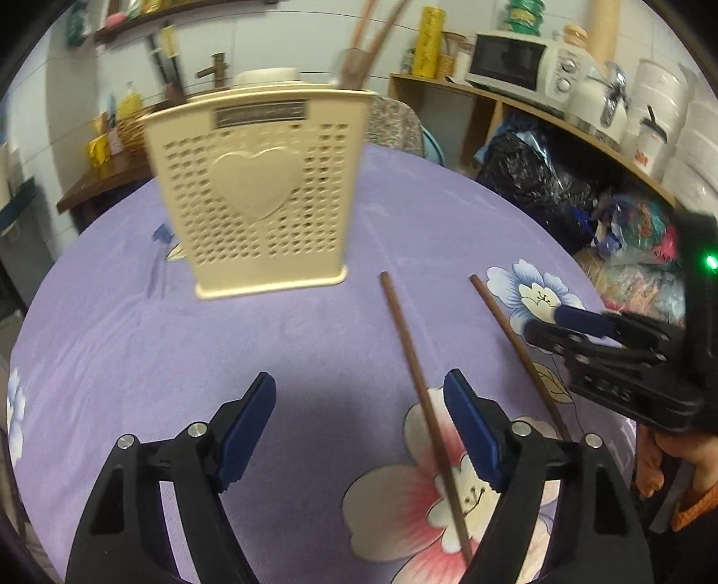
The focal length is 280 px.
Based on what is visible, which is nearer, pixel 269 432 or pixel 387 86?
pixel 269 432

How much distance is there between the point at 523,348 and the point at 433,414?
10.6cm

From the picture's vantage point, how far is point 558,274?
0.29m

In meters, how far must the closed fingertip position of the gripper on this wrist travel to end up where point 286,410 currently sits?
0.06

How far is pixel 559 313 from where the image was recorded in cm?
18.1

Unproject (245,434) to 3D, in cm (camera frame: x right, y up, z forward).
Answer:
(-3.7, -4.3, 7.7)

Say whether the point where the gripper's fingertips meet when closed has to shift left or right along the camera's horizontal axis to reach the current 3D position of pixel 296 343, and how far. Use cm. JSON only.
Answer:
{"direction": "left", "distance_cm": 4.4}

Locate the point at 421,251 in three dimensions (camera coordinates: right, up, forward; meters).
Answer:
(0.064, 0.051, 0.275)

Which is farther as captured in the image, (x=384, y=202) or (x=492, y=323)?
(x=384, y=202)

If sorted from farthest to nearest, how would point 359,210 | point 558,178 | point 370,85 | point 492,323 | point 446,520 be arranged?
1. point 370,85
2. point 558,178
3. point 359,210
4. point 492,323
5. point 446,520

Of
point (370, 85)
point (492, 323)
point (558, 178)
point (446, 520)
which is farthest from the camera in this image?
point (370, 85)

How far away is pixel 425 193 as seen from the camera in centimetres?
37.2

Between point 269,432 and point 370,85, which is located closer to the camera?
point 269,432

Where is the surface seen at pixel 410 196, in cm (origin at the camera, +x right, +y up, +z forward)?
(7.1, 14.7, 36.0)

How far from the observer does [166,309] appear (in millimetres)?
190

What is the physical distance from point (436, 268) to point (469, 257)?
0.170 ft

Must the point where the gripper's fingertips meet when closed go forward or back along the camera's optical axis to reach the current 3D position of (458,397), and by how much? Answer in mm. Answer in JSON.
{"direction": "back", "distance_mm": 35}

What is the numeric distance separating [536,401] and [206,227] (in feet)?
0.90

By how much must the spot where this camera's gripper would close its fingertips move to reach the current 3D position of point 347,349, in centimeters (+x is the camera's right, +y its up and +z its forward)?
(-0.8, 0.1, 5.9)

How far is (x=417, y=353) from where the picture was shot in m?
0.19

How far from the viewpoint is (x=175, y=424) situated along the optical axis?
133mm

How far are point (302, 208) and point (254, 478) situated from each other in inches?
6.63

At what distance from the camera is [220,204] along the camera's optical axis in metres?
0.15

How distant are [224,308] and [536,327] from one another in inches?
9.06

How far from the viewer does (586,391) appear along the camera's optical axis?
9.8 cm

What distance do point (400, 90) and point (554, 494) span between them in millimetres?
1413

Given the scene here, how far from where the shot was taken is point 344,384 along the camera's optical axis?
0.565 ft
